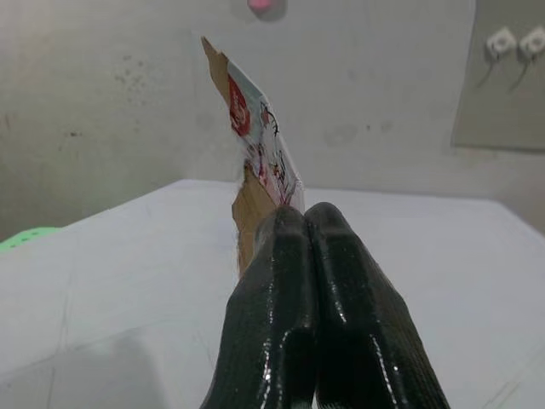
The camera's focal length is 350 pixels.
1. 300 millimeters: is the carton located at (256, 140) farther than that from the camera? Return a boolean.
False
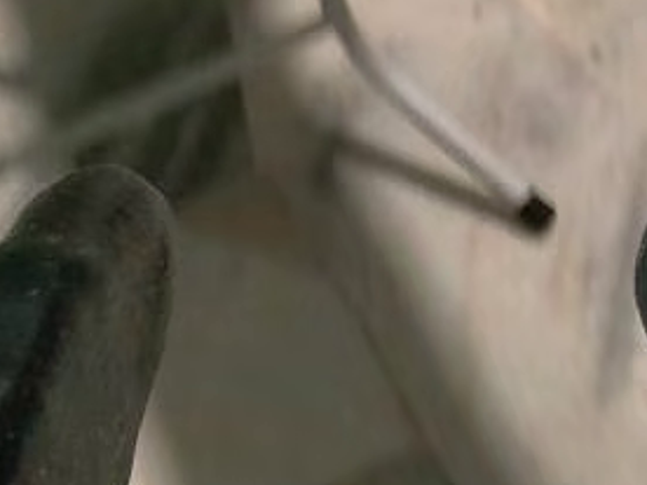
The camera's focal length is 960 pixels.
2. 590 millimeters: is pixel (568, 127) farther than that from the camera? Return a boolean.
True
